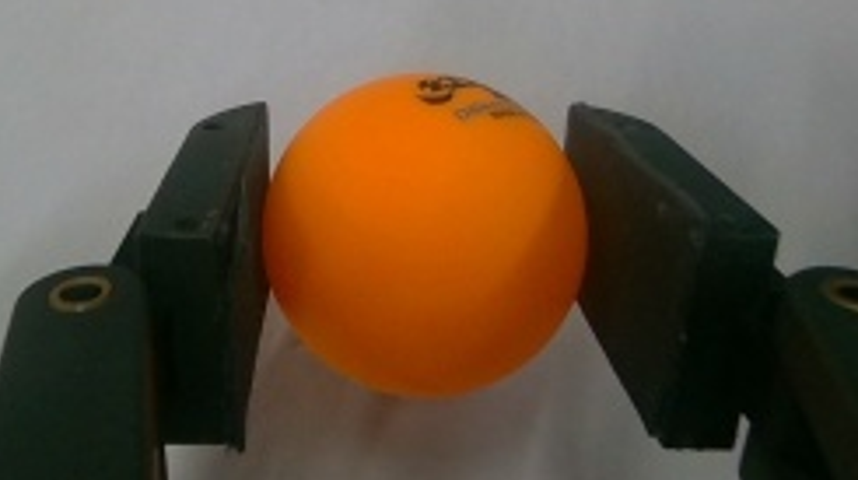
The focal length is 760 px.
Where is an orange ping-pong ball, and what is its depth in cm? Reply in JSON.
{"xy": [421, 229], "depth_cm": 7.9}
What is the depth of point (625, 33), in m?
0.166
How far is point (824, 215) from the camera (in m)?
0.147
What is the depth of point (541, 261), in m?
0.083
